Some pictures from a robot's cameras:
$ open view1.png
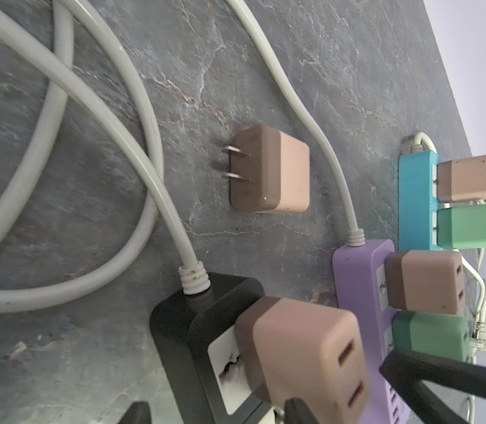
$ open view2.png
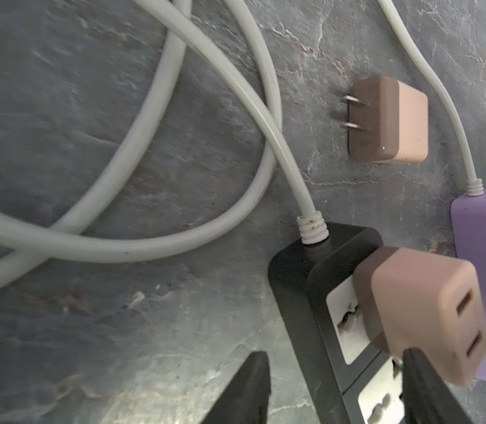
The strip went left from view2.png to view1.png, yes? Yes.
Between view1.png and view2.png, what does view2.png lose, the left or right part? Right.
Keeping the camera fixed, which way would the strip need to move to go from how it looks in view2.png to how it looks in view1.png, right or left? Left.
